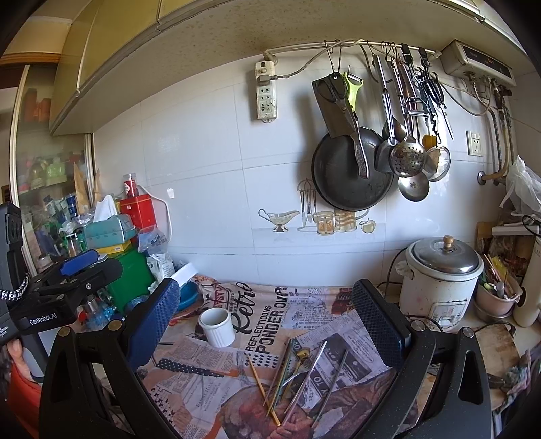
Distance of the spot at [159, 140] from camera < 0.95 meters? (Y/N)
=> Y
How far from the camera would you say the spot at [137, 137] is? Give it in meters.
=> 0.722 meters
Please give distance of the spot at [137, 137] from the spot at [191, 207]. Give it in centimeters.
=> 41.3 centimeters
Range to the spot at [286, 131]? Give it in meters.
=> 0.578 meters
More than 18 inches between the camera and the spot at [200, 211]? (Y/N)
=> Y
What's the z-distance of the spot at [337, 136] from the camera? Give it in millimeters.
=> 472 millimeters
